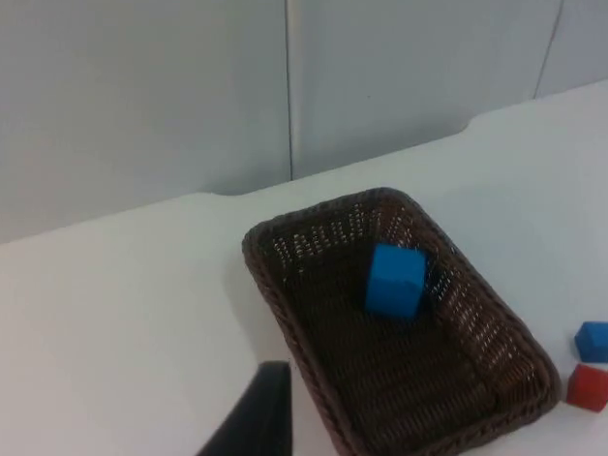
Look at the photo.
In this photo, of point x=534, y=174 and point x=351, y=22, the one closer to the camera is point x=351, y=22.
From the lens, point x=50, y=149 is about 632 mm away.
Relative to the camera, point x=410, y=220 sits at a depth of 623 mm.
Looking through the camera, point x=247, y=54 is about 645 mm away.
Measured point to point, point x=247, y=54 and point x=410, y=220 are 249 mm apart.
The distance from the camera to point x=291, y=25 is 643 mm.
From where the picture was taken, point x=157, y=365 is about 568 mm away.
